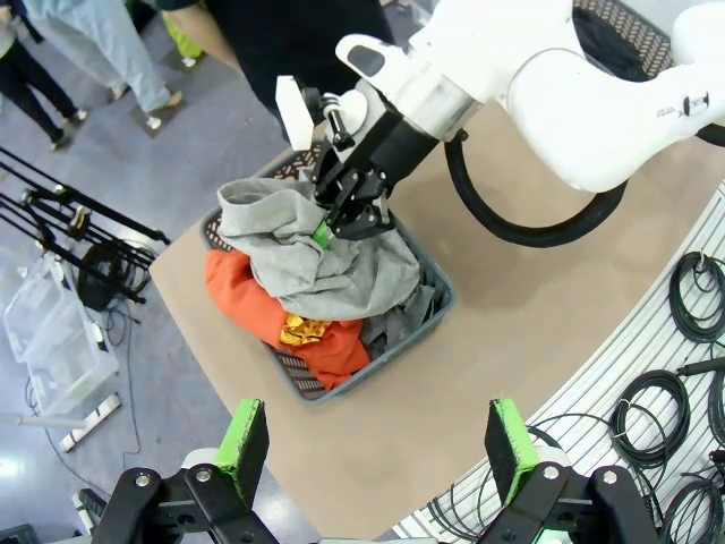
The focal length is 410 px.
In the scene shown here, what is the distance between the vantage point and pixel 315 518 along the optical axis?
522 mm

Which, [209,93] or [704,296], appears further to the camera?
[209,93]

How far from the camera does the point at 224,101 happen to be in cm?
191.5

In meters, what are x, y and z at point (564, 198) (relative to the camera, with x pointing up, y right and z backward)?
(0.117, 0.326, -0.597)

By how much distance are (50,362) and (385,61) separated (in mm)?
2240

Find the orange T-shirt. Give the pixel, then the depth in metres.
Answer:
(244, 297), 0.449 metres

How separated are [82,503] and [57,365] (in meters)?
0.72

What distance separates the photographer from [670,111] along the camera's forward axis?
0.727 ft

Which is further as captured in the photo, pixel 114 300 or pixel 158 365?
pixel 114 300

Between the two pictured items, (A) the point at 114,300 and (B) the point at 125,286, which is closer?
(B) the point at 125,286

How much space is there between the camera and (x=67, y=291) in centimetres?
165.2

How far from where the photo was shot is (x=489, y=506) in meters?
0.61

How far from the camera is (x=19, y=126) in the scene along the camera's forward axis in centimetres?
243.9

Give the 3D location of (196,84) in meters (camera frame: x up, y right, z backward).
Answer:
(1.048, -0.921, -2.005)

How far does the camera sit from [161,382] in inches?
62.07

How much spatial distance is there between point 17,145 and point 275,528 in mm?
3320

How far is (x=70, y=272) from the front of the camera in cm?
181.3

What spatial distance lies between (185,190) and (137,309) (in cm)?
60.1
